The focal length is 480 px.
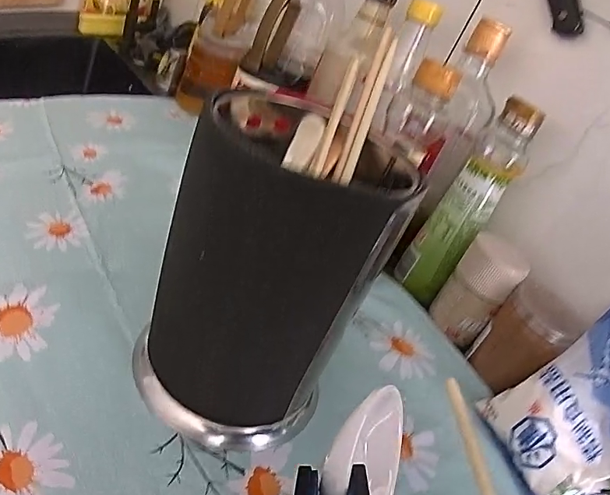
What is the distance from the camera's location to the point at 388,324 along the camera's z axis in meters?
0.399

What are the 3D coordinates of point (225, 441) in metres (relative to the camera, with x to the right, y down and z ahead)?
(-0.046, 0.106, 0.250)

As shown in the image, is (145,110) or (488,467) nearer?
(488,467)

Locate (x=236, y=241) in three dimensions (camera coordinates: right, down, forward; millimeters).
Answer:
(-27, -3, 193)

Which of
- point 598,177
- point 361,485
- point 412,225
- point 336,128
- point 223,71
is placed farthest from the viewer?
point 223,71

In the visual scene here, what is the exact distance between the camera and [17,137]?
45.5cm

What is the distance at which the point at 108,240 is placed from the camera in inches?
14.31

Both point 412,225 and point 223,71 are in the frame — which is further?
point 223,71

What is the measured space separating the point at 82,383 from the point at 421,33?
409 mm

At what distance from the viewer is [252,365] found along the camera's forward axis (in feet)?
0.742

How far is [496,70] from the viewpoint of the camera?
41.8 centimetres

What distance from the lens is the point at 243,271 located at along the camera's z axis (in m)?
0.198

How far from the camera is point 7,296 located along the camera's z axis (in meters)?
0.282

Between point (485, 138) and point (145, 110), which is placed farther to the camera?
point (145, 110)

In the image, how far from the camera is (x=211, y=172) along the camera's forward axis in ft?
0.619

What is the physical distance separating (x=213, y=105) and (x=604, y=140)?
32.3 cm

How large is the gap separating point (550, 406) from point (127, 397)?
0.940 ft

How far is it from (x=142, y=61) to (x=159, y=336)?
697 mm

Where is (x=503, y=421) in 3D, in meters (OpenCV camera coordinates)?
(0.148, 0.124, 0.317)

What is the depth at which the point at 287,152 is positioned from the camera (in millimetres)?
262

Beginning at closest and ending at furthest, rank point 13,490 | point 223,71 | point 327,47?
point 13,490 → point 327,47 → point 223,71

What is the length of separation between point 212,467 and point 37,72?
0.945 m

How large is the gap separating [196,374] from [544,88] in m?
0.374
